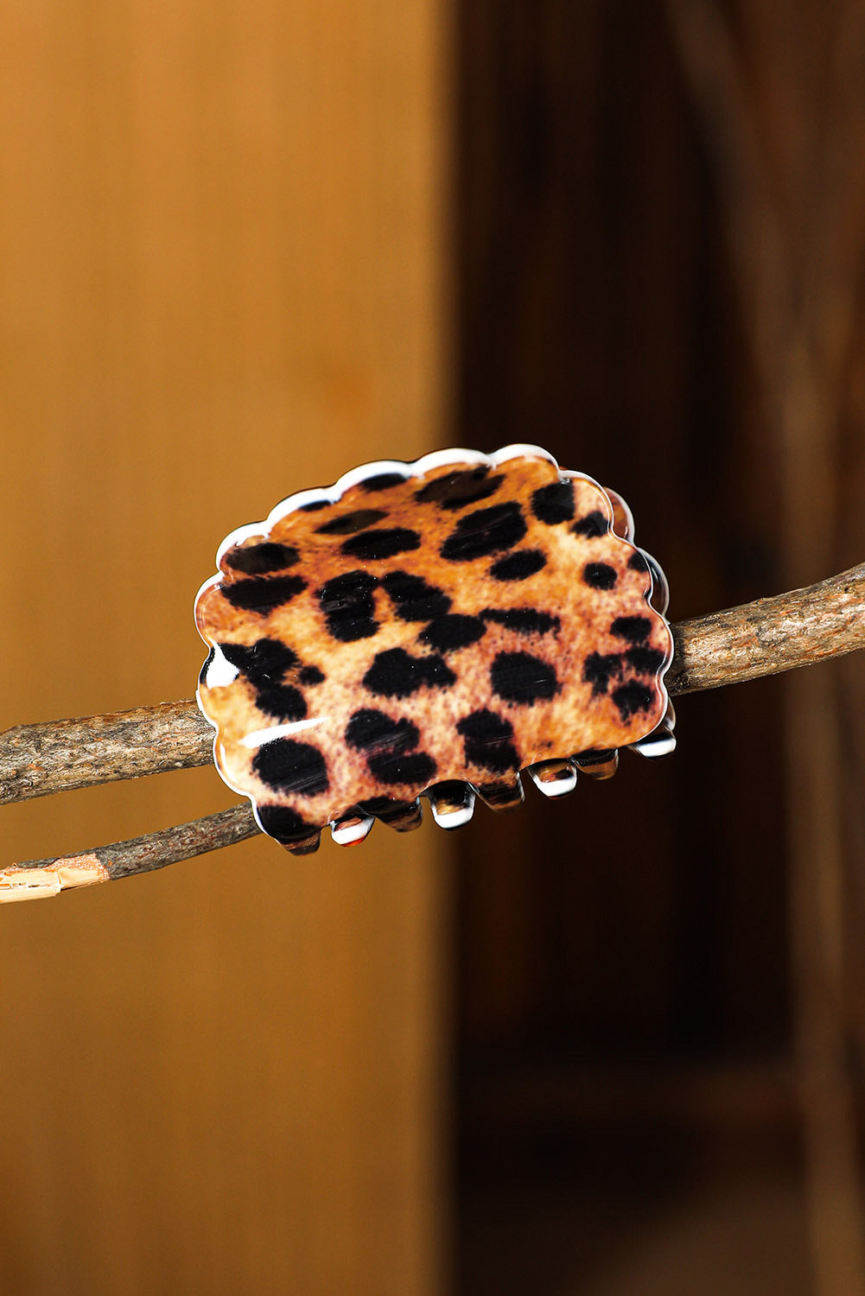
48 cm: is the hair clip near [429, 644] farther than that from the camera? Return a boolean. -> false
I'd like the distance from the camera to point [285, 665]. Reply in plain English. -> The depth of point [285, 665] is 29.4 cm.
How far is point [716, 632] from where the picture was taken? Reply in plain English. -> In camera coordinates, point [716, 632] has a depth of 31.2 cm.
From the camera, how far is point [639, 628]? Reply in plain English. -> Looking through the camera, point [639, 628] is about 30.1 cm away.
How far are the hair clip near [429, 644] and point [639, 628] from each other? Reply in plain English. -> The real-world distance between the hair clip near [429, 644] and point [639, 628] is approximately 3.7 cm.
